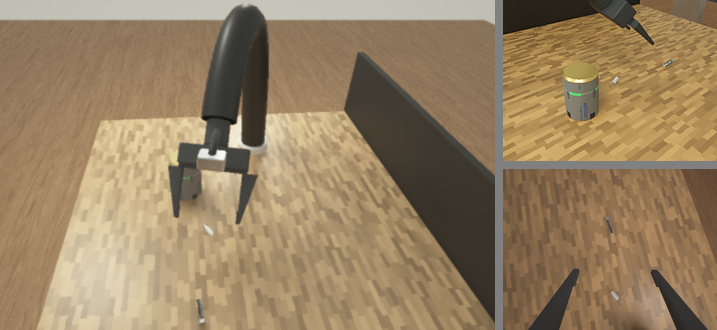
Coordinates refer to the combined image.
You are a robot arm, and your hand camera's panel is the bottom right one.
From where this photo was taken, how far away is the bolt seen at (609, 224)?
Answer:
25.9 cm
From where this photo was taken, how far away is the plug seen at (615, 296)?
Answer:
23.4 cm
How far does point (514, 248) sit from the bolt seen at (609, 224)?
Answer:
27.0 cm
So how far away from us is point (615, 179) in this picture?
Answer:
29.0 cm
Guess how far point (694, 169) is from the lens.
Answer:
138.2 cm
